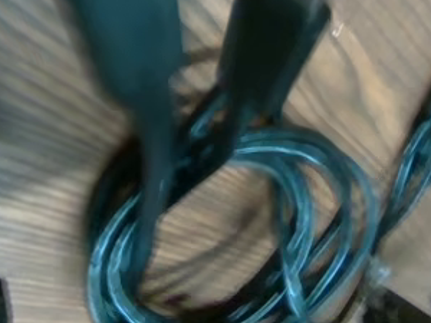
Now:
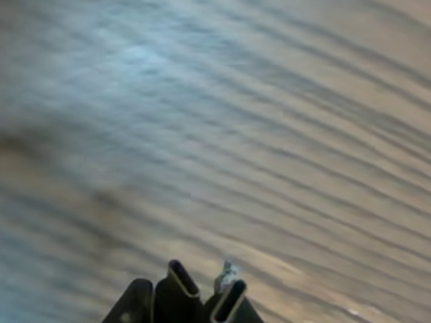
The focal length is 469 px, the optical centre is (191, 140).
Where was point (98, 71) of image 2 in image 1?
out of view
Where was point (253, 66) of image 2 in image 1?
out of view
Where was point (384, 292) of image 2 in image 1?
[370, 20]
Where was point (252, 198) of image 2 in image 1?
out of view
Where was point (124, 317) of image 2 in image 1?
on the gripper
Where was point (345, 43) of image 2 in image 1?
out of view
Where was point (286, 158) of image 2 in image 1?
out of view
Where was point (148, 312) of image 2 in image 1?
on the gripper
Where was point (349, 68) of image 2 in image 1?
out of view
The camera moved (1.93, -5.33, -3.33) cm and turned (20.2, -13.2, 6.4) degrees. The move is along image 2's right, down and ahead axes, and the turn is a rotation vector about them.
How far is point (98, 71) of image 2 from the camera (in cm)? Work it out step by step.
Same point in image 1: out of view, so can't triangulate
Depth ≈ 11.8 cm
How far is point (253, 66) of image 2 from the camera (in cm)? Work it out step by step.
Same point in image 1: out of view, so can't triangulate
Depth ≈ 13.3 cm
